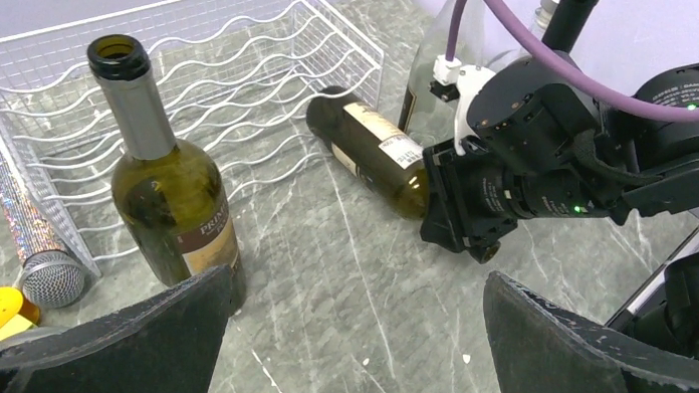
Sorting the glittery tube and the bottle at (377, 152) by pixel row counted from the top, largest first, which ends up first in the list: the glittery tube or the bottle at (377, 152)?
the glittery tube

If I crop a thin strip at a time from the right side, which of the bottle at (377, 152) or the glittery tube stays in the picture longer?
the glittery tube

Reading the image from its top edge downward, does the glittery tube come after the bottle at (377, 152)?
yes

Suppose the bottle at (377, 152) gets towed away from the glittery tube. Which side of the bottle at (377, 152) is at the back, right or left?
left

